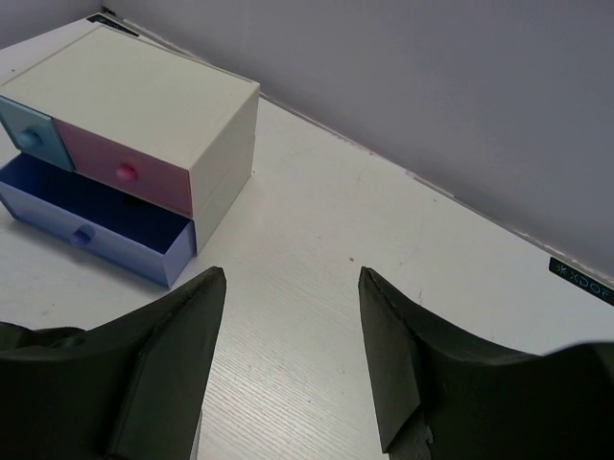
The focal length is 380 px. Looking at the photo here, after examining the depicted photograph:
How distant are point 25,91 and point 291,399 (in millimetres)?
429

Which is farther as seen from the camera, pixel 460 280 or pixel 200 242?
pixel 460 280

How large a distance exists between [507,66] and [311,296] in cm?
40.7

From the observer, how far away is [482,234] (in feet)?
2.01

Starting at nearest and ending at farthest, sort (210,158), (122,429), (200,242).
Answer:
(122,429) → (210,158) → (200,242)

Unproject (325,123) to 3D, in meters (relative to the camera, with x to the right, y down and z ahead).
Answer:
(0.035, -0.216, 0.721)

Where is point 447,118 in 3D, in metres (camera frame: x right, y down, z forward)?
(0.222, -0.186, 0.593)

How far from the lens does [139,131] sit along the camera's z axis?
37.9cm

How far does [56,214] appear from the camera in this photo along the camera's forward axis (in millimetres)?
421

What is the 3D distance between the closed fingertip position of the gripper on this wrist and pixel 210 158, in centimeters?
28.9

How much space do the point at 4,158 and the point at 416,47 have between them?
61.0 centimetres

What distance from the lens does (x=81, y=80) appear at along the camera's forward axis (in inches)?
16.08

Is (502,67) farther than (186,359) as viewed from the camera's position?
Yes

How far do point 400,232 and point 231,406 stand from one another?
0.34 m

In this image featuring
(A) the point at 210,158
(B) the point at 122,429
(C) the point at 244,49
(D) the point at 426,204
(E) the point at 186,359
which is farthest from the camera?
(C) the point at 244,49

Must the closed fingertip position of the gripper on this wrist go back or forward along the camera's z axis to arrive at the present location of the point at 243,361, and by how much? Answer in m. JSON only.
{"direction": "forward", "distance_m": 0.275}

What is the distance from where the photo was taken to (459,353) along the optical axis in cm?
6.9

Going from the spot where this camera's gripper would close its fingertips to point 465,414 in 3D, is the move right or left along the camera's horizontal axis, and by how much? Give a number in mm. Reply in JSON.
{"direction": "right", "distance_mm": 30}

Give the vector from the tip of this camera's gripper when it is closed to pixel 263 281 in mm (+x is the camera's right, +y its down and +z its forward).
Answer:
(-51, 43, 338)

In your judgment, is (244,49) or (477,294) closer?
(477,294)

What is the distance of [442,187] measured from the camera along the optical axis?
0.68m

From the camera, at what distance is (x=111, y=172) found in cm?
41.3

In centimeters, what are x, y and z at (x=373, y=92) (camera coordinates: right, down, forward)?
(11.1, -24.1, 62.9)

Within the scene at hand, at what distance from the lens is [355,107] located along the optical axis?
666 mm

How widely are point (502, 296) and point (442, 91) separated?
1.050 ft

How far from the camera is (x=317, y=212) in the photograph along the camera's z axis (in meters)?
0.57

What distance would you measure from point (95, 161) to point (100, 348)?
398 mm
